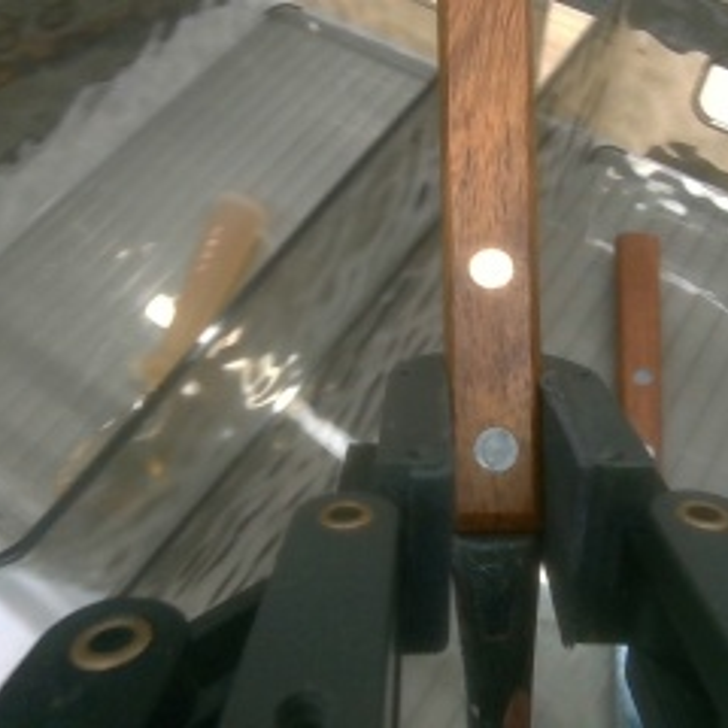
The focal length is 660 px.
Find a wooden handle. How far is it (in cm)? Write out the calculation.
Position in the image: (489, 489)
Edges: (447, 267), (535, 265)
Size in pixels = sqrt((535 - 447)^2 + (267 - 265)^2) = 88 px
Real size ≈ 1.2 cm
Depth = focal length * real size / size in pixels = 660 * 1.2 / 88 = 9.0 cm
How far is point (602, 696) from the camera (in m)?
0.190
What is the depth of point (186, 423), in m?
0.171
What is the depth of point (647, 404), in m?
0.218
